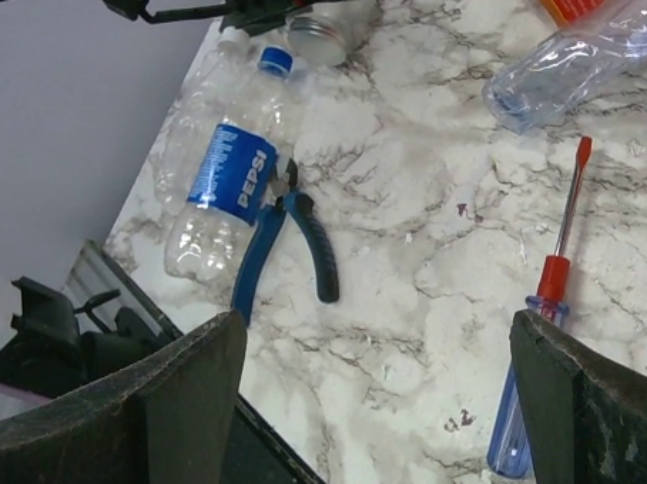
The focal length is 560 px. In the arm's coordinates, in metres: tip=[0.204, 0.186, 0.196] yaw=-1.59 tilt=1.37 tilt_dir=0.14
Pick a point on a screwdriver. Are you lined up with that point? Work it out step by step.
Screwdriver: at (509, 457)
Going straight down, the gripper lands at: (610, 409)
Offset right in the image ≈ -0.051 m
Offset up in the image ≈ -0.021 m
Image right, in the arm's axes = (cos(yaw), sin(yaw)) = (cos(-1.59), sin(-1.59)) = (-0.019, -1.000)
Image up, in the arm's axes = (-sin(yaw), cos(yaw)) = (1.000, -0.019)
Move = offset right × image right + offset up × image up = -0.051 × (-0.019, -1.000) + (-0.021) × (1.000, -0.019) = (-0.020, 0.051) m
Goal = tip + move = (0.204, 0.186) + (-0.020, 0.051) = (0.184, 0.237) m
Distance to move = √((-0.020)² + 0.051²) = 0.055 m
Lined up (within 0.02 m)? 0.055 ≥ 0.02, so no
